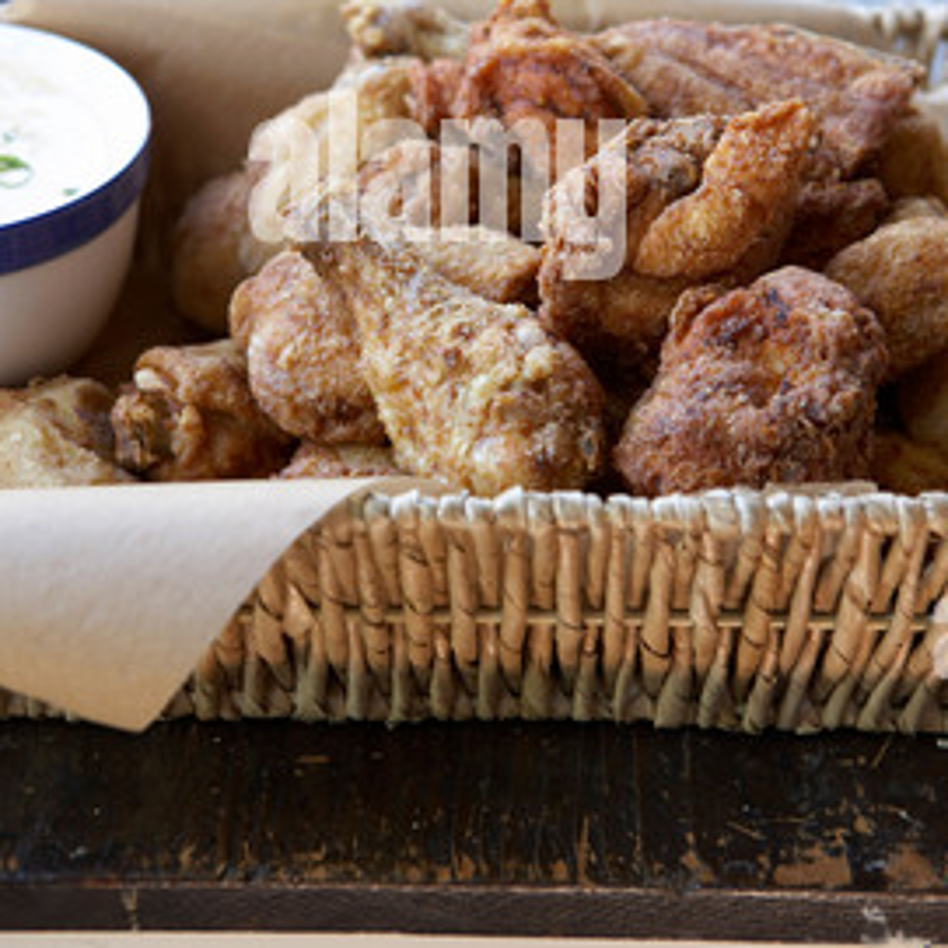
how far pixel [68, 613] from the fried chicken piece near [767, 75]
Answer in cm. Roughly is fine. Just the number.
30

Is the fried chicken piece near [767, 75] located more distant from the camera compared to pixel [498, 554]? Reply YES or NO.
YES

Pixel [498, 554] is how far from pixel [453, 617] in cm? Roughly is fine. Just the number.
3

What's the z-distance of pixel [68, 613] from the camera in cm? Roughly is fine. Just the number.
79

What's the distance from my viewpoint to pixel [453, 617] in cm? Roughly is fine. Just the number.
81

